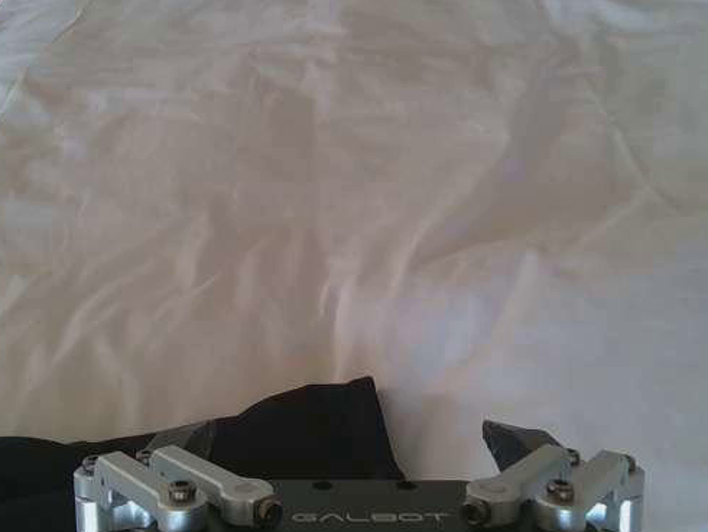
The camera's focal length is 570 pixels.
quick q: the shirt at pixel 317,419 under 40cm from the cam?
Yes
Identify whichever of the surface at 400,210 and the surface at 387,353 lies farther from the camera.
The surface at 400,210
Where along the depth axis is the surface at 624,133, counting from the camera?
46.9cm
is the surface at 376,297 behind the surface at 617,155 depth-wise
No
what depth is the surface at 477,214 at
41.8cm
